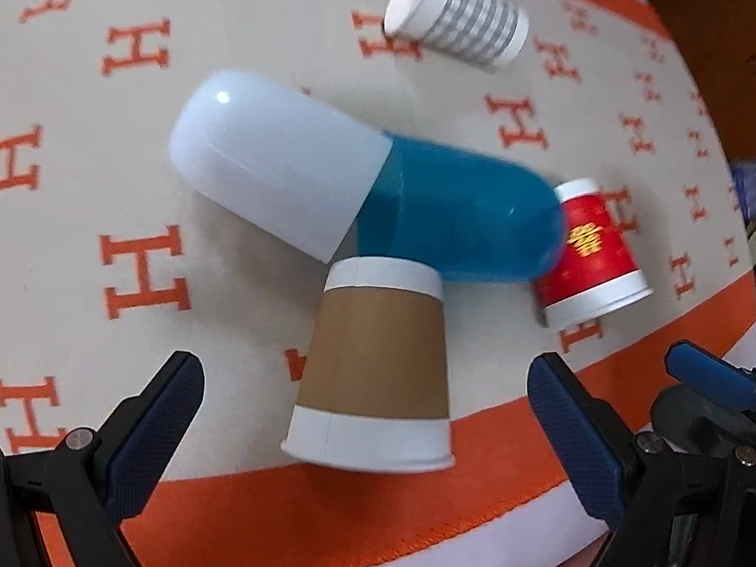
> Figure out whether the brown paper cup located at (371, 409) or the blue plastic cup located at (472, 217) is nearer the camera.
The brown paper cup.
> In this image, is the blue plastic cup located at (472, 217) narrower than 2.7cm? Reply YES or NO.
NO.
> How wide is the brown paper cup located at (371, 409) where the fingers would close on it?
Roughly 5.7cm.
